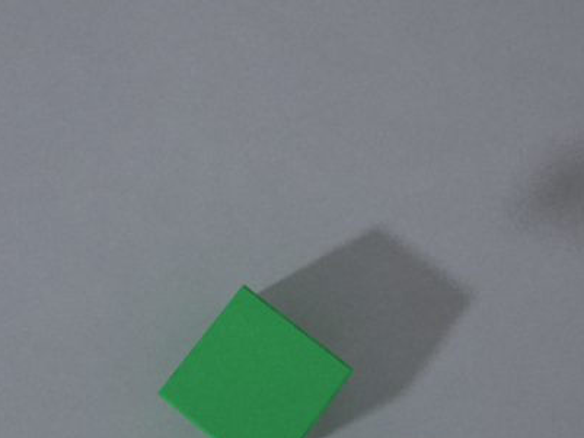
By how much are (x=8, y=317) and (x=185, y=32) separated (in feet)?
0.42

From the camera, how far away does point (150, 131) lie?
26.0 centimetres

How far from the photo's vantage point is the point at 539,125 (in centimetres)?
27.2

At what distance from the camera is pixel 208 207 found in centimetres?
25.4

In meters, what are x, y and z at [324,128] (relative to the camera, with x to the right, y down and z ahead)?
(0.012, -0.034, 0.265)

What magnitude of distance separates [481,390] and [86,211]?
0.15 m

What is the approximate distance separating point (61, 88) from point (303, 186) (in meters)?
0.10

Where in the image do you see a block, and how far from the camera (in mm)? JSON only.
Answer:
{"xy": [255, 383], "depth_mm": 200}

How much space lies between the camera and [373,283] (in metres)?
0.25

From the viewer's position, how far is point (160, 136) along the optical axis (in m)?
0.26

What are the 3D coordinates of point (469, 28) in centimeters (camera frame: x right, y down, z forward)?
(6.8, -7.4, 28.0)

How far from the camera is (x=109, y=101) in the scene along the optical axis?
26.1 centimetres

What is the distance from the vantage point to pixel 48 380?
23.4 centimetres

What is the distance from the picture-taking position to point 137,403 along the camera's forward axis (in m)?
0.23
